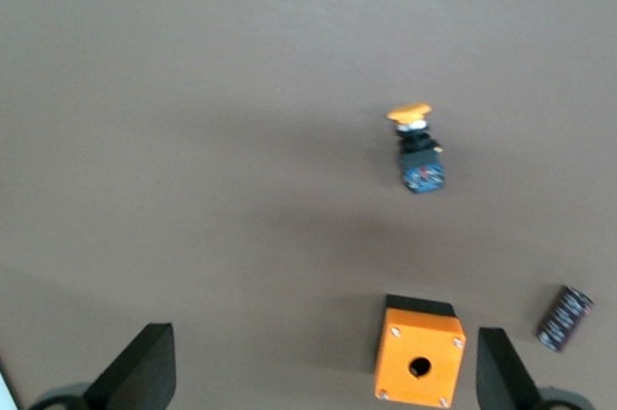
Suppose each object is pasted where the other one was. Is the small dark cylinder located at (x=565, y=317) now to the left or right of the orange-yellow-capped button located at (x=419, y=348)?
left
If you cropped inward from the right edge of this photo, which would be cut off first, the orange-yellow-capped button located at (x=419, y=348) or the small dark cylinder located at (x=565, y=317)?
the small dark cylinder
